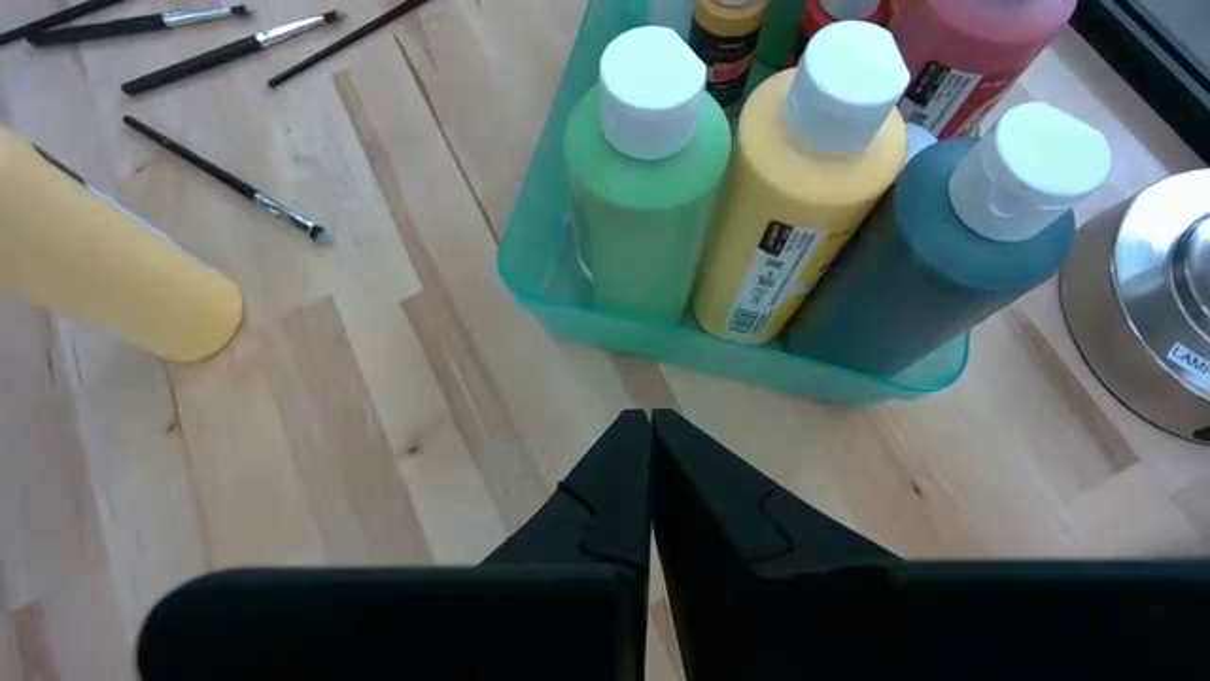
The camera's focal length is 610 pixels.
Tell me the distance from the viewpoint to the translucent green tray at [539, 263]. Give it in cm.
Depth: 30.0 centimetres.

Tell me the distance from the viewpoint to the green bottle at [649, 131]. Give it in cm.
Depth: 15.7 centimetres.

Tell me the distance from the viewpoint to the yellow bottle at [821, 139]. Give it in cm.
Depth: 16.3 centimetres.

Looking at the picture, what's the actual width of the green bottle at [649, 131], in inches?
Looks like 1.8 inches.

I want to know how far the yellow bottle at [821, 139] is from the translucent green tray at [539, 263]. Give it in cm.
My estimate is 16.4 centimetres.

